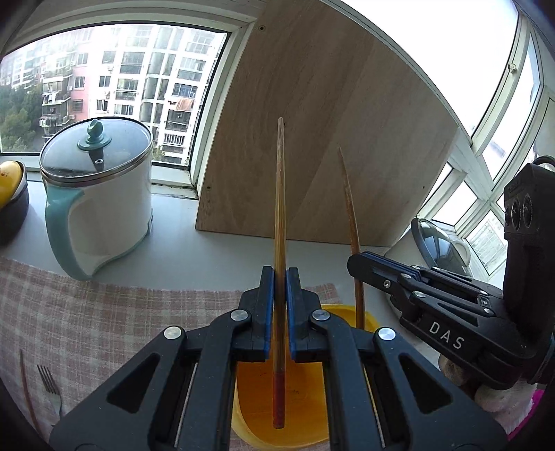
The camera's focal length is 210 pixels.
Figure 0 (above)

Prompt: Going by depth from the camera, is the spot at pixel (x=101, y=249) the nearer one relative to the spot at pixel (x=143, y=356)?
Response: no

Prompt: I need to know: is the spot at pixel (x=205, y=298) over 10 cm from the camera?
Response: yes

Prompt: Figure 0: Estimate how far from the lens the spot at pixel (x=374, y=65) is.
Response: around 24.9 cm

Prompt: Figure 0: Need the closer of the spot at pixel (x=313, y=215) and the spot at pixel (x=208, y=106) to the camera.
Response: the spot at pixel (x=208, y=106)

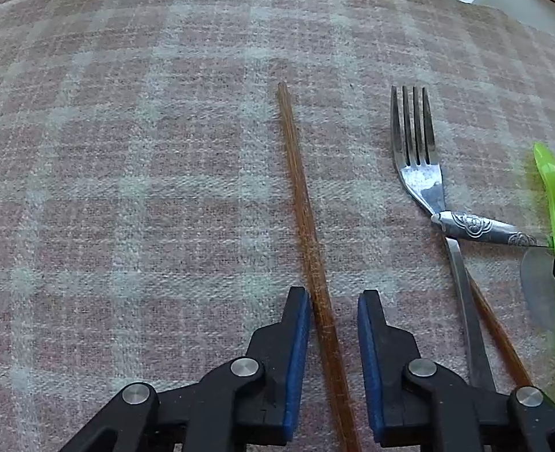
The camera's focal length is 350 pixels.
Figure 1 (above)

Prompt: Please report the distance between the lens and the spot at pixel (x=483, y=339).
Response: around 13.0 cm

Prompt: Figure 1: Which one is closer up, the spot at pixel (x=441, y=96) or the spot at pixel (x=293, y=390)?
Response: the spot at pixel (x=293, y=390)

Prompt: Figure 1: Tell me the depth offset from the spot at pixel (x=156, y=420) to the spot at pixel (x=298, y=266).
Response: around 6.6 cm

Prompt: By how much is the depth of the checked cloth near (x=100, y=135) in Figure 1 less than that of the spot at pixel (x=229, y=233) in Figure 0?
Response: 23.3 cm

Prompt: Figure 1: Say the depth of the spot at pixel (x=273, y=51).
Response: around 17.0 cm

